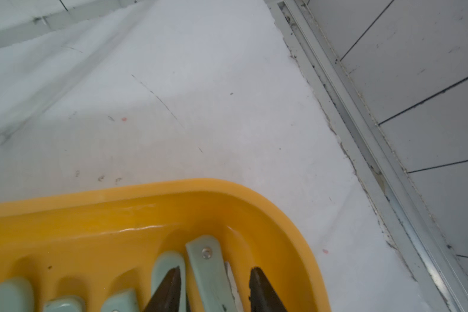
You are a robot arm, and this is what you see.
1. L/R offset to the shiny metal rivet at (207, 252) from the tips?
0.2 inches to the left or so.
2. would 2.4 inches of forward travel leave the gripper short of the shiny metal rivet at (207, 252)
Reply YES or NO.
NO
